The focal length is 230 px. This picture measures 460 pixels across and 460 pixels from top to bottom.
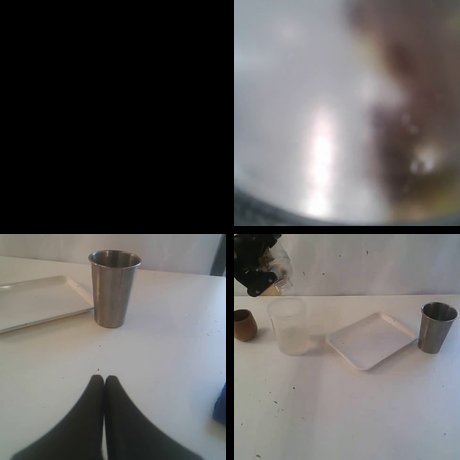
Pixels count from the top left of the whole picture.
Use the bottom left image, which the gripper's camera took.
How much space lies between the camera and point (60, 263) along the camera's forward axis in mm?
728

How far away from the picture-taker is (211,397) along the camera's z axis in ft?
1.108

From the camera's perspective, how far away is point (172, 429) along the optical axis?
293 mm

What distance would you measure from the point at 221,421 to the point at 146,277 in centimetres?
48.5

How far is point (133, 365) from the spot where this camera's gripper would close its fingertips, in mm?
258

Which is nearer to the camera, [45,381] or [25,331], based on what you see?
[45,381]

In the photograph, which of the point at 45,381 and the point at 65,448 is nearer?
the point at 65,448

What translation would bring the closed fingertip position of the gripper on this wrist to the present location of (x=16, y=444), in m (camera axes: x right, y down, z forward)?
(-0.103, 0.080, 0.141)

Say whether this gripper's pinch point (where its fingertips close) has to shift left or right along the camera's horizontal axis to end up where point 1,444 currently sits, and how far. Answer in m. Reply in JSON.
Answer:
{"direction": "left", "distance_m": 0.120}

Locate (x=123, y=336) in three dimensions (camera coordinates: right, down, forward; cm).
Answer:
(2.0, -2.0, 43.8)

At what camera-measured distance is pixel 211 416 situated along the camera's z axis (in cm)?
31.3

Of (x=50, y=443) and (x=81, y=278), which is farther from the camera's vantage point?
(x=81, y=278)

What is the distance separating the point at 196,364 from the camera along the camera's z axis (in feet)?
1.280

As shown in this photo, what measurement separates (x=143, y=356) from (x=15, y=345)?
220 mm

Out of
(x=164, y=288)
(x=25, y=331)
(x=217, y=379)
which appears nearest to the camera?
(x=217, y=379)

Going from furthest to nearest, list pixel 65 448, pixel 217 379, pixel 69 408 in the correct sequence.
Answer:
pixel 217 379, pixel 69 408, pixel 65 448

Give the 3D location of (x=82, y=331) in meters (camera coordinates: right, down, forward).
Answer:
(-0.059, -0.029, 0.441)

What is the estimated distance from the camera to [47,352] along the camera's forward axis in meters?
0.386

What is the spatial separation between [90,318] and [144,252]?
13.51 inches

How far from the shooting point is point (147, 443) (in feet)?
0.208

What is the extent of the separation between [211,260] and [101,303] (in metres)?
0.462

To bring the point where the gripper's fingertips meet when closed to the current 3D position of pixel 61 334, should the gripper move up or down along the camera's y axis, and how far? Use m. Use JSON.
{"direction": "up", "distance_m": 0.052}

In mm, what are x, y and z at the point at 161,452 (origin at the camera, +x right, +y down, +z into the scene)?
(12, 25, 58)

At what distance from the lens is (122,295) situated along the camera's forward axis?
0.399 metres

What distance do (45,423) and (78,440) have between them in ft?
0.792

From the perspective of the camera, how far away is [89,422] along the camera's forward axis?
0.075 meters

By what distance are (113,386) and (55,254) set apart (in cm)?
72.3
